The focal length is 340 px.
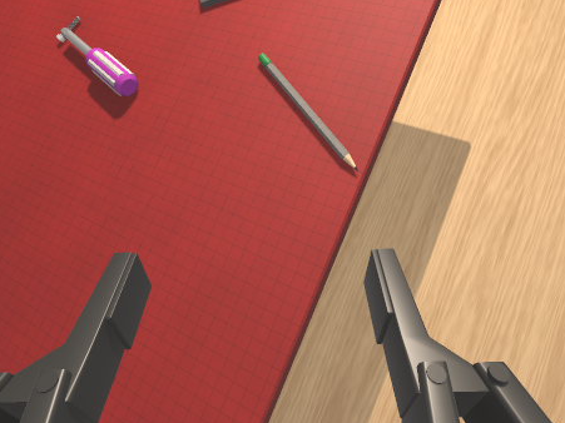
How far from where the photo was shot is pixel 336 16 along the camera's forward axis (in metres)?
0.303

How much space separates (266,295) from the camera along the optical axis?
26.5 cm

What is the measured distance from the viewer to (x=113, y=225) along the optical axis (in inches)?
12.41

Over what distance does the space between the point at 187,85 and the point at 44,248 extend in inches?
8.01

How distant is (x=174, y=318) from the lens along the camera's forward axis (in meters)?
0.280

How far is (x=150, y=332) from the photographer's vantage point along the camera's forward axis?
283 mm

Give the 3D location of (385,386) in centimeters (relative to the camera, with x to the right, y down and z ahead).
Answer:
(27.1, 46.1, 90.9)

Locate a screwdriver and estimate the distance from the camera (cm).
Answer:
(105,66), 32.9 cm

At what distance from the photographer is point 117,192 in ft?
1.057

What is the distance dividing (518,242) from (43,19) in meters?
1.073

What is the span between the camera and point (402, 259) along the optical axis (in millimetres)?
964

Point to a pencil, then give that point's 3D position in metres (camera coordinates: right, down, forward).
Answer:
[307,110], at (0.021, -0.083, 0.282)

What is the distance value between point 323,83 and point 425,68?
0.945 metres

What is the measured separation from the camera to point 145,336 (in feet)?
0.930

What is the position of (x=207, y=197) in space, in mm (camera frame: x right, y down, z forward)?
(-64, -13, 297)

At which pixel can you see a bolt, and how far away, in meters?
(70, 26), 0.381 meters

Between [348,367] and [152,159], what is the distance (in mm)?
837
